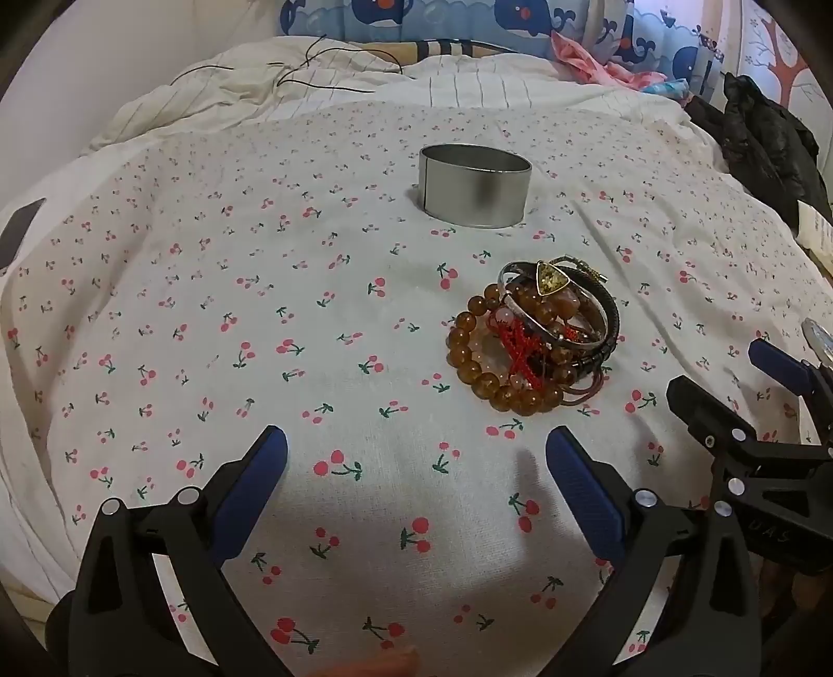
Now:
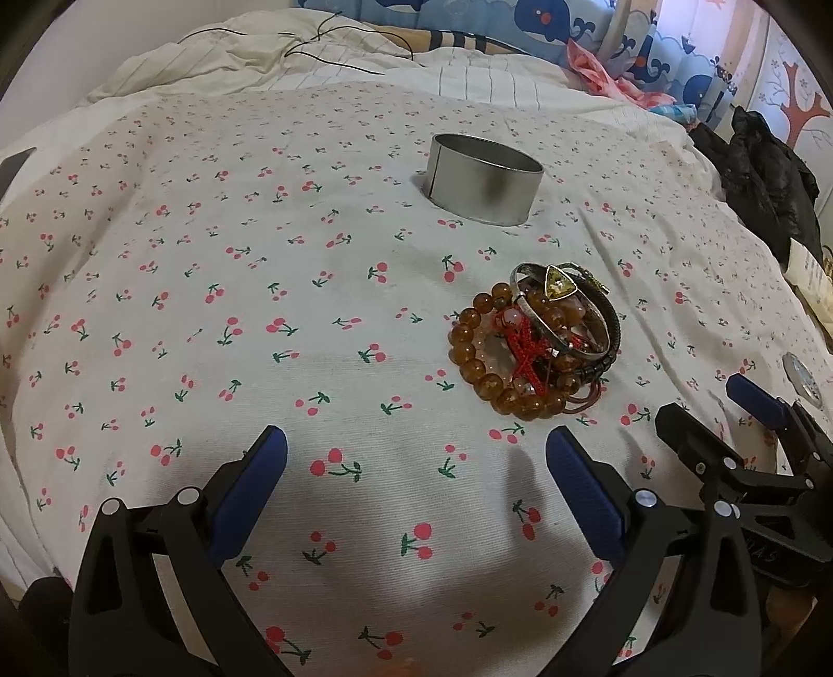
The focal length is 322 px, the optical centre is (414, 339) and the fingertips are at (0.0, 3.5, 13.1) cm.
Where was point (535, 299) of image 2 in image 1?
[525, 295]
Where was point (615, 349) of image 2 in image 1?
[613, 336]
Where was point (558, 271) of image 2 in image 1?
[549, 266]
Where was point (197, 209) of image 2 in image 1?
[207, 244]
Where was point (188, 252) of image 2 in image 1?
[202, 286]
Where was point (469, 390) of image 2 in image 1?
[466, 390]
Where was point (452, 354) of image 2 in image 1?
[450, 357]
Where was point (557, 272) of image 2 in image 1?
[548, 267]
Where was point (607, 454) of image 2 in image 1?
[610, 444]
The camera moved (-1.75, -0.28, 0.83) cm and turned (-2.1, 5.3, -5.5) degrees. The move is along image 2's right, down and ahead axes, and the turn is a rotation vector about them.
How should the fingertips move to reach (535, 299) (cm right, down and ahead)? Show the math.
Same point in image 1: (525, 295)
Lens distortion: small
With the camera's turn undone = (525, 295) rotated by (2.1, -5.3, 5.5) degrees = (497, 294)
Shift in x = 497 - 535 = -38 px
Pixels from centre = 497 - 414 = 83 px
Depth = (focal length · move right - pixels from centre · move ahead) / shift = (322 · (-1.75) - 83 · 0.83) / (-38) = (-563.5 - 68.89) / (-38) = -632.39 / (-38) = 16.6 cm
Right of the camera ≈ 6.7 cm
Down from the camera ≈ -2.2 cm
From the fingertips = (right, down, depth) - fingertips = (6.7, -2.2, 16.6) - (0.0, 3.5, 13.1) = (6.7, -5.7, 3.5) cm
If I closed now, would that point be between the fingertips? no
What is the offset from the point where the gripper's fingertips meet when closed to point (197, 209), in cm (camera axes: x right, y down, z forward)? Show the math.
Same point in image 1: (207, 244)
Lens distortion: too large to triangulate
Depth by eye ≈ 21.9 cm
Right of the camera ≈ -19.2 cm
Down from the camera ≈ -11.6 cm
From the fingertips = (right, down, depth) - fingertips = (-19.2, -11.6, 21.9) - (0.0, 3.5, 13.1) = (-19.2, -15.1, 8.8) cm
If I closed now, would that point be between the fingertips? no
